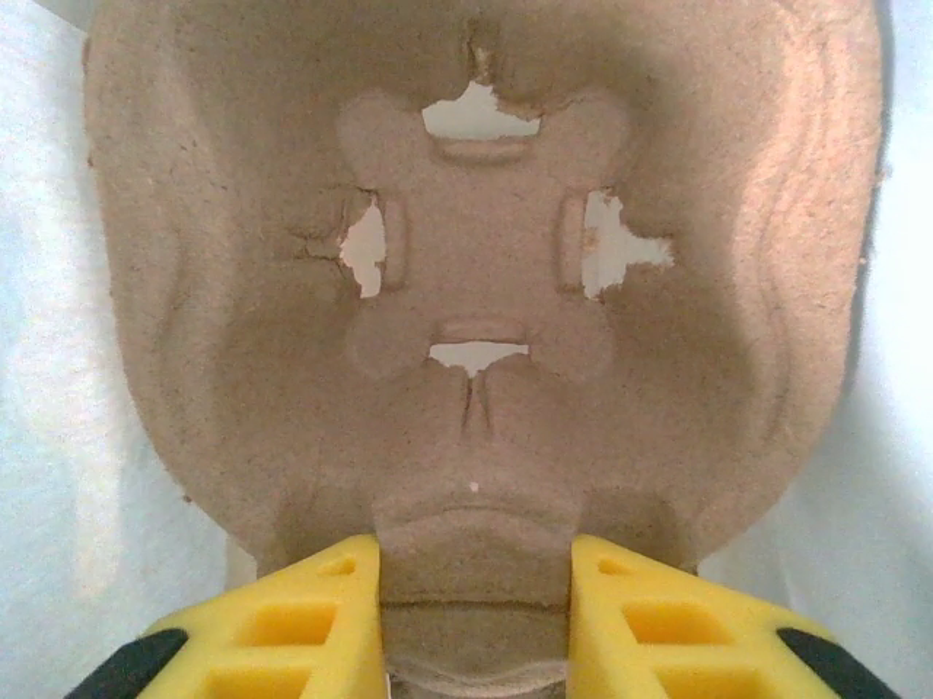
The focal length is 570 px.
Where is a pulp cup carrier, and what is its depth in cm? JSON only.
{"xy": [481, 277], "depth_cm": 10.2}
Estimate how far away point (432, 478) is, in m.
0.09
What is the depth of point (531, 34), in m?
0.08
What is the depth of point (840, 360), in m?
0.08
